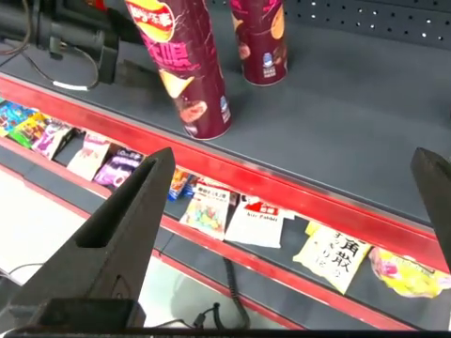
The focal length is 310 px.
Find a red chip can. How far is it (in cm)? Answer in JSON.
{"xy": [171, 20], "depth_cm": 25.8}
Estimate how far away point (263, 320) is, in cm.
111.3
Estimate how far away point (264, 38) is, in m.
0.383
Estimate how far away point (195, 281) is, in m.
1.223
